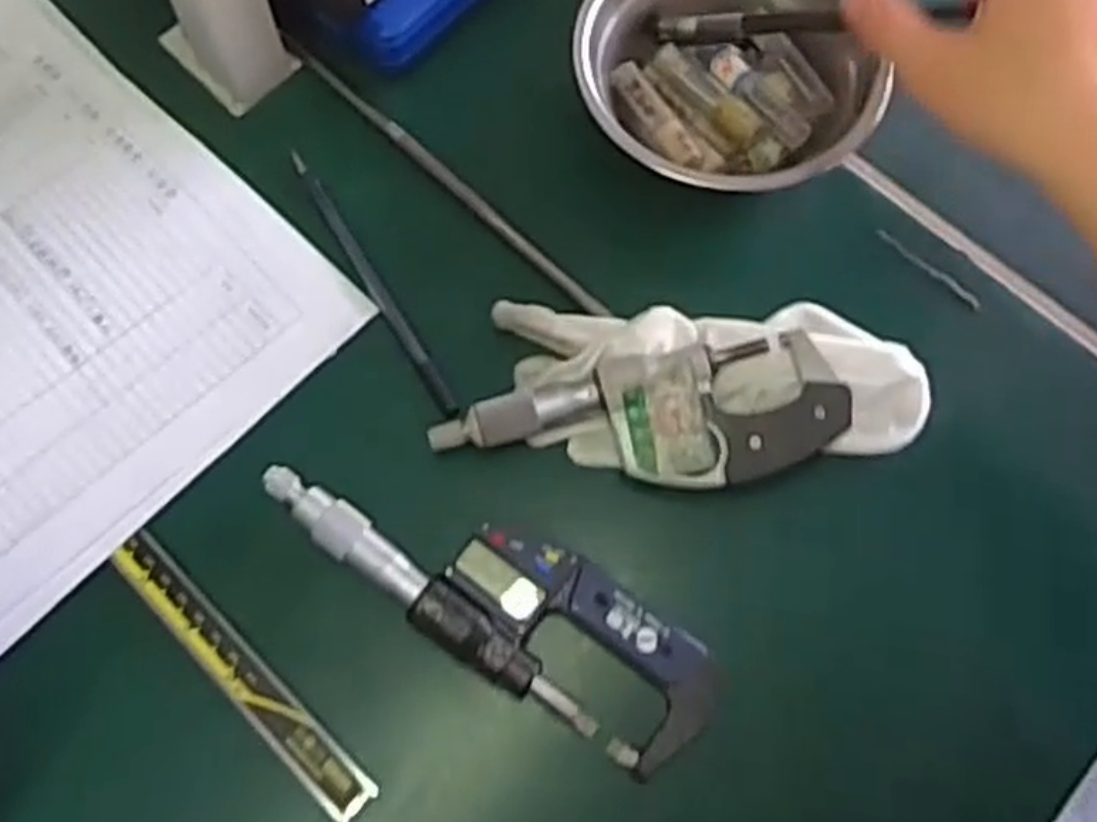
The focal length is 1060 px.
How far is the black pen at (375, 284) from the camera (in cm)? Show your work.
Edges: (292, 152), (454, 416)
True size across the view ≈ 13.4 cm
Size in the image = √((454 - 292)² + (416 - 152)²) = 310 px
Depth = focal length · true size / size in the image = 1060 · 13.4 / 310 = 45.8 cm
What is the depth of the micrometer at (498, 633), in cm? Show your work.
Edges: (273, 465), (692, 741)
True size across the view ≈ 19.1 cm
Size in the image = √((692 - 273)² + (741 - 465)²) = 502 px
Depth = focal length · true size / size in the image = 1060 · 19.1 / 502 = 40.3 cm
